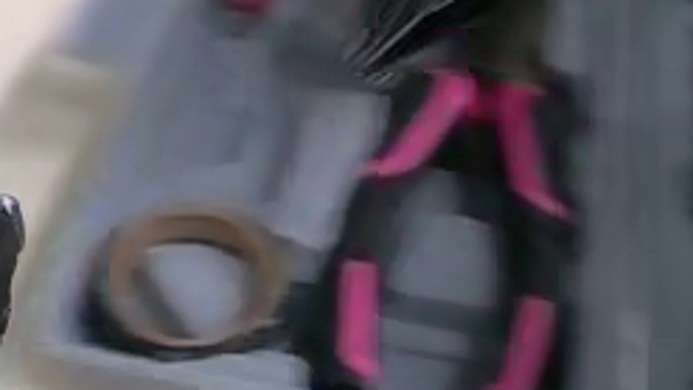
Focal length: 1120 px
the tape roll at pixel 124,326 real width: 0.046 meters
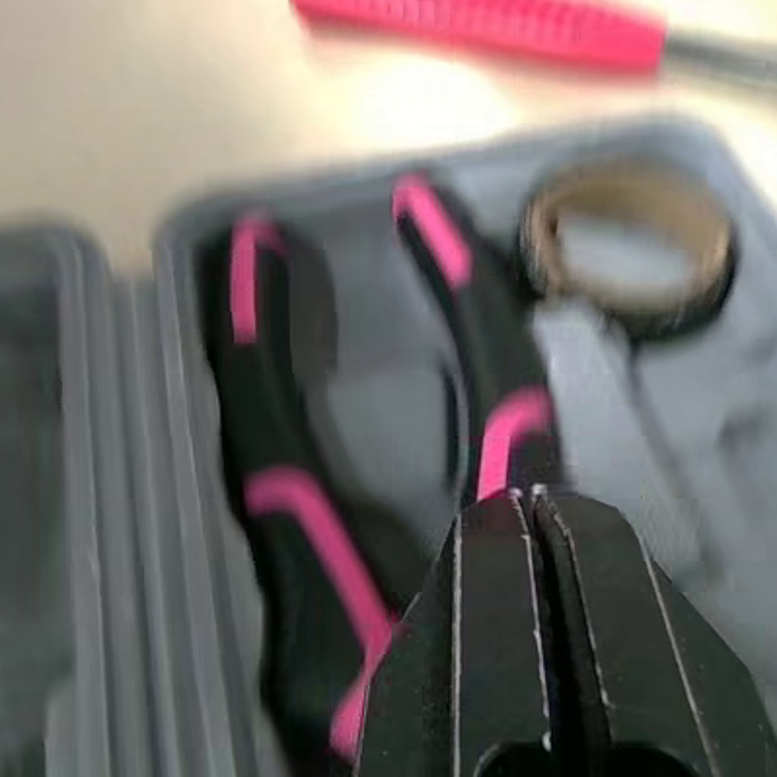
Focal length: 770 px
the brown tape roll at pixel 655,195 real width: 0.042 meters
